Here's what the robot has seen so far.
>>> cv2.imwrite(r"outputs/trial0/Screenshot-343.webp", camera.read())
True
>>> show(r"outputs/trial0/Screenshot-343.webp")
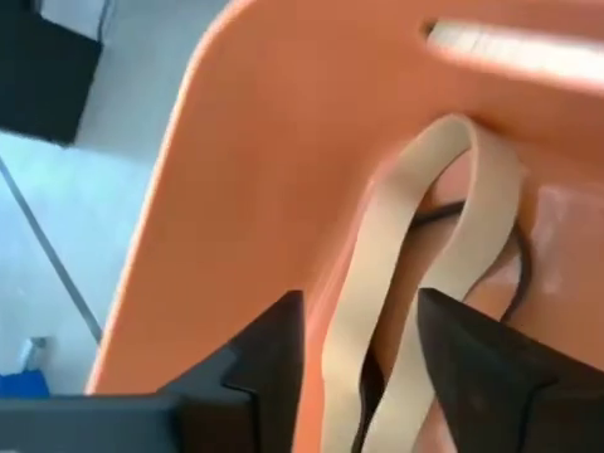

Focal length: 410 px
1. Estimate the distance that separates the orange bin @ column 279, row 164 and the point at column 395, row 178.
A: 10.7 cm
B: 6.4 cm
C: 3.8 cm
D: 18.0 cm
C: 3.8 cm
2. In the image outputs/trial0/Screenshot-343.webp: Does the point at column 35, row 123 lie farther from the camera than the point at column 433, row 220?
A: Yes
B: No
A: Yes
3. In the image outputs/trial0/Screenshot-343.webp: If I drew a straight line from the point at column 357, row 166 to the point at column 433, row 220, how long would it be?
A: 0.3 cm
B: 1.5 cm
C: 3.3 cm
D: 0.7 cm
C: 3.3 cm
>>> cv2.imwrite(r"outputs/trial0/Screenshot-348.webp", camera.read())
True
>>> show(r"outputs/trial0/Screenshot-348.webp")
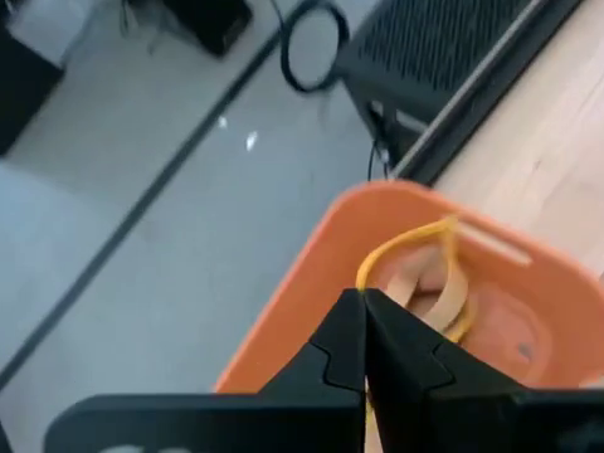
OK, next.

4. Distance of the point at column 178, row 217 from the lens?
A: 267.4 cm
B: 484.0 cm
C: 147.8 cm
C: 147.8 cm
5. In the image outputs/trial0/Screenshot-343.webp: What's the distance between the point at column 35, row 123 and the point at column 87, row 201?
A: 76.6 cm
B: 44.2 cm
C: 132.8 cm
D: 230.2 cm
B: 44.2 cm
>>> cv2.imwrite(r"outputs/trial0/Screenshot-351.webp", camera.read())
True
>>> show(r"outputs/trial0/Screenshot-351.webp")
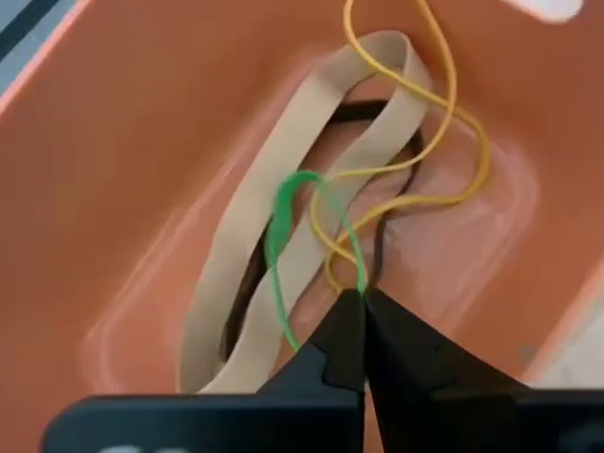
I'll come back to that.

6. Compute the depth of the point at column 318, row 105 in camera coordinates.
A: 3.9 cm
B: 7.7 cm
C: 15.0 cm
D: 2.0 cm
C: 15.0 cm
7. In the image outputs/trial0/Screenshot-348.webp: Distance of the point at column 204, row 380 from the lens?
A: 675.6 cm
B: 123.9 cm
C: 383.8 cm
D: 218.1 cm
B: 123.9 cm
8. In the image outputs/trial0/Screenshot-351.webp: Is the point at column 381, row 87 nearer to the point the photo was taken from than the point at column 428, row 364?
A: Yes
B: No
B: No
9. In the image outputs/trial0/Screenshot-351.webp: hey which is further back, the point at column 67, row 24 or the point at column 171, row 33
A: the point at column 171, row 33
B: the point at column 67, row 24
A: the point at column 171, row 33
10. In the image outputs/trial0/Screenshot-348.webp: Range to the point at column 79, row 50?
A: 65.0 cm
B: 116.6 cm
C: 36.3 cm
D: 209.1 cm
D: 209.1 cm
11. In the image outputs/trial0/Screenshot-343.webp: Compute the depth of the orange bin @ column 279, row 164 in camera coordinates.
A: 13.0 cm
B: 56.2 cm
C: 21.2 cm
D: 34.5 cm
A: 13.0 cm
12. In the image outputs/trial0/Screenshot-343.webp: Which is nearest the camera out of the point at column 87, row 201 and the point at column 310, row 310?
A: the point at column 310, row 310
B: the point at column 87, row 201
A: the point at column 310, row 310
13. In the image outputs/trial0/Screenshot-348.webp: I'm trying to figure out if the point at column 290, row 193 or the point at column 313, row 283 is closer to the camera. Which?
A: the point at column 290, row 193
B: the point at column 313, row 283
B: the point at column 313, row 283
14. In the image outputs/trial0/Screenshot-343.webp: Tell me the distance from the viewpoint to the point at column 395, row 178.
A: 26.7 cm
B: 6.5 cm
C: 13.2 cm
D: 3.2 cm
C: 13.2 cm
